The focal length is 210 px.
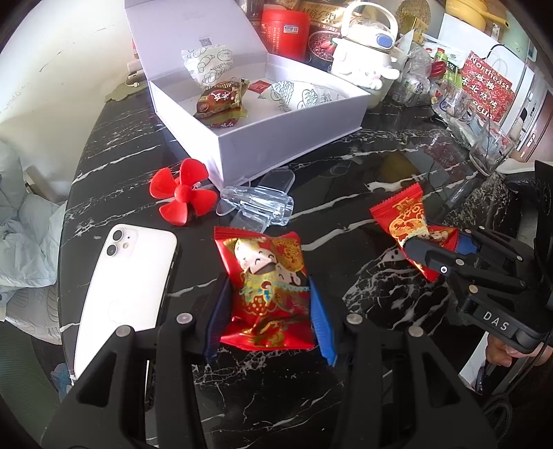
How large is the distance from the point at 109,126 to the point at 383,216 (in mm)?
414

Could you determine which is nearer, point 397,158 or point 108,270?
point 108,270

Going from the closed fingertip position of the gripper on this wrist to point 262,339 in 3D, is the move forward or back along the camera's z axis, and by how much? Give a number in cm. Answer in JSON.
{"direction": "back", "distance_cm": 3.7}

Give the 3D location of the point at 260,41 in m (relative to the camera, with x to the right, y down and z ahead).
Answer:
(-0.018, -0.341, 0.294)

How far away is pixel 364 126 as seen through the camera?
275 millimetres

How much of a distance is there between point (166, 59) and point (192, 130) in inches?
7.89

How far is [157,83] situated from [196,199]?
0.228m

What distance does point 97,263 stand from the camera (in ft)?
0.427

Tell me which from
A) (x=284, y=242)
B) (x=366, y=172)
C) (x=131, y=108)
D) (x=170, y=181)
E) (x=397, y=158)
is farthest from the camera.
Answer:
(x=131, y=108)

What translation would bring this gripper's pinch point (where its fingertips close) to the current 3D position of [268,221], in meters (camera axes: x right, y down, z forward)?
(-0.001, -0.035, 0.024)

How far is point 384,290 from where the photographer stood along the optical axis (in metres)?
0.144

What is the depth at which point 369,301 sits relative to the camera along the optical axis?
0.139 meters

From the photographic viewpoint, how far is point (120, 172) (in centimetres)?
19.7

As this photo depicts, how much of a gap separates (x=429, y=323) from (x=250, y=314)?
0.153m

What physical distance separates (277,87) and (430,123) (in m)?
0.383

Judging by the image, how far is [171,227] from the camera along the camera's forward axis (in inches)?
6.43

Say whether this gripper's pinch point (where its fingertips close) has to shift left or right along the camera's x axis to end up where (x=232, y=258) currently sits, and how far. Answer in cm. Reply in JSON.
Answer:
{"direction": "left", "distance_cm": 2.0}

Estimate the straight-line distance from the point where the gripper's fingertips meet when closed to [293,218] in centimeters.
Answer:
6.2

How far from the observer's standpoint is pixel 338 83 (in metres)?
0.248

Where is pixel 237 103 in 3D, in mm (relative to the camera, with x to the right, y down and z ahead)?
(-34, -125, 199)

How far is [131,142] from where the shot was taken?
0.229 m

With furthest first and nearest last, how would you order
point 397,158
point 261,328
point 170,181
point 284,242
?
point 397,158
point 170,181
point 284,242
point 261,328

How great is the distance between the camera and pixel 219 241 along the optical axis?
0.112 metres

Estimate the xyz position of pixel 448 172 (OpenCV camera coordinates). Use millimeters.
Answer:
(286, -78, 244)

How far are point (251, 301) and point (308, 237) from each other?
83mm

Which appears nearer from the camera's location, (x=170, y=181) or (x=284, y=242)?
(x=284, y=242)

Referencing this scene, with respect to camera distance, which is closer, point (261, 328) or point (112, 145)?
point (261, 328)
